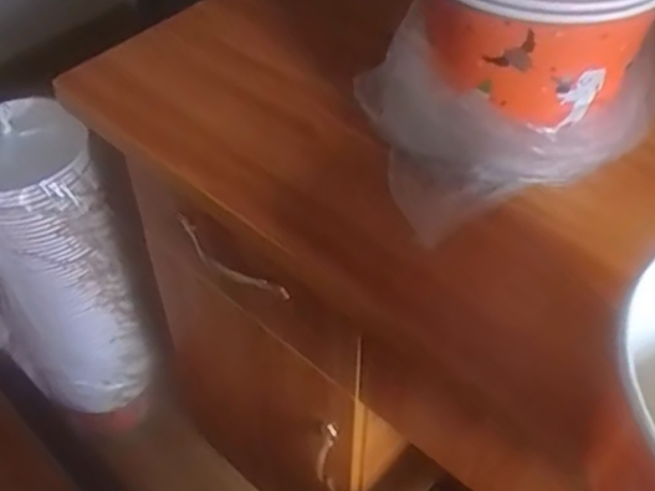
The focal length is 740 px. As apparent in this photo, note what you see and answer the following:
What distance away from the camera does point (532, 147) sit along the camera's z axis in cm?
46.3

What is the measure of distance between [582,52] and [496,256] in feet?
0.459

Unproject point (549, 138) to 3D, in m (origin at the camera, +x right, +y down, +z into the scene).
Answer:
(0.135, -0.065, 0.457)

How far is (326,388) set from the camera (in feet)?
2.167

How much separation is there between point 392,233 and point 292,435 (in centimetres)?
34.4

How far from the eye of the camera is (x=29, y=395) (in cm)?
87.5

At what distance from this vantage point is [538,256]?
50.6cm

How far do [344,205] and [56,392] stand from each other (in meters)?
0.714

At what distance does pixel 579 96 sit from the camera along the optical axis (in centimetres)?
49.2

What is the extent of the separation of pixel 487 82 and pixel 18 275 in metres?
0.646

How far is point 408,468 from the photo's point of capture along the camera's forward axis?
2.690 feet

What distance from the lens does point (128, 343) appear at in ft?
3.468

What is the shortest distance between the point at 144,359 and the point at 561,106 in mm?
790

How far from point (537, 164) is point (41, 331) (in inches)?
29.46

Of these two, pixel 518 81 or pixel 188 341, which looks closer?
pixel 518 81

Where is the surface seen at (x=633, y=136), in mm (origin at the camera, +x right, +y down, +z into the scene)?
(205, -73, 506)

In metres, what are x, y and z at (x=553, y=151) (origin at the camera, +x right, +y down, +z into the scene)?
(0.140, -0.059, 0.467)

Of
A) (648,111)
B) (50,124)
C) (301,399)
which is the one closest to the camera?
(648,111)

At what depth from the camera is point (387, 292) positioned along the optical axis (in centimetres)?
53.4

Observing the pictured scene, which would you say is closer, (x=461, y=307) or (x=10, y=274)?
(x=461, y=307)

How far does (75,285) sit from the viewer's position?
0.925 meters

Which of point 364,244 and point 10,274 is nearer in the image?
point 364,244

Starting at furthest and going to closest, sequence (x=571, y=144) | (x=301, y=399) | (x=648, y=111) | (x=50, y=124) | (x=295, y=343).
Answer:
1. (x=50, y=124)
2. (x=301, y=399)
3. (x=295, y=343)
4. (x=648, y=111)
5. (x=571, y=144)
